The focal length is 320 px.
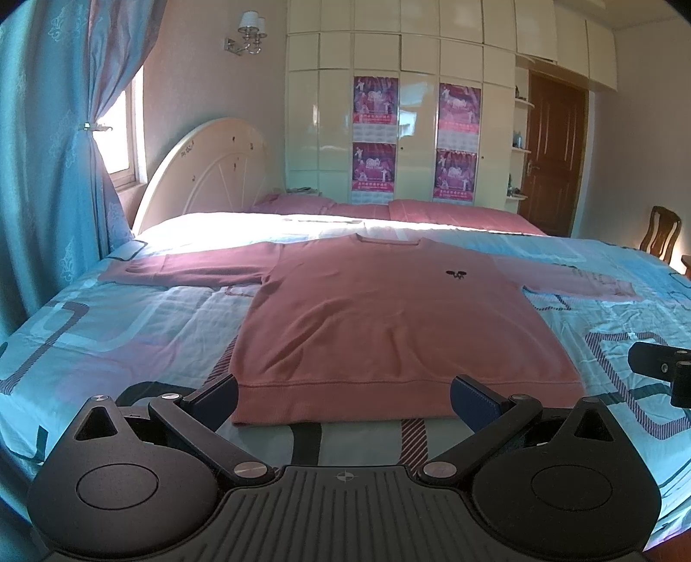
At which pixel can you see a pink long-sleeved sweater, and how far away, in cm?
[380,320], 51.5 cm

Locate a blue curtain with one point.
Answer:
(48, 151)

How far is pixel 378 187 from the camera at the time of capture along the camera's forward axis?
2.82m

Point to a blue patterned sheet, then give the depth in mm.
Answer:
(130, 329), 466 mm

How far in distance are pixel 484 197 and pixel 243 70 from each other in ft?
7.66

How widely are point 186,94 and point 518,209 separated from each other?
10.760 ft

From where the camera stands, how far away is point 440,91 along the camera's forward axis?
2.30 metres

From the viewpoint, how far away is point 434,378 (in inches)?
15.87

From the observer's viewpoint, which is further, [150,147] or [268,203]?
[268,203]

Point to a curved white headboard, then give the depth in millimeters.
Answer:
(212, 169), 1402 millimeters

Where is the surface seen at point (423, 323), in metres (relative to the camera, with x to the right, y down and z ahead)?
(0.127, 0.027, 0.514)

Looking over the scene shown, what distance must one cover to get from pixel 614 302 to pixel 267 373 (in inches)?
30.96

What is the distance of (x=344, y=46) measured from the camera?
2142 millimetres

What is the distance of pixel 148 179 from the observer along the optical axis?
1.06 metres

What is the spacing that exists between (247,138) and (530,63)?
9.219 feet

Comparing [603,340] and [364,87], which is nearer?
[603,340]

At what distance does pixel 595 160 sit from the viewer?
8.555ft

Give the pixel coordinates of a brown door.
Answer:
(553, 151)

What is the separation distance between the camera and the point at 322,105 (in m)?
2.46

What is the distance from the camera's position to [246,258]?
71.1 centimetres

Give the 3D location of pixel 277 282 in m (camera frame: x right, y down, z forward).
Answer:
(-0.128, -0.044, 0.614)

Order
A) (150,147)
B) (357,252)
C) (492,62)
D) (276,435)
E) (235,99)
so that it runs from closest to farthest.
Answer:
(276,435), (357,252), (150,147), (235,99), (492,62)
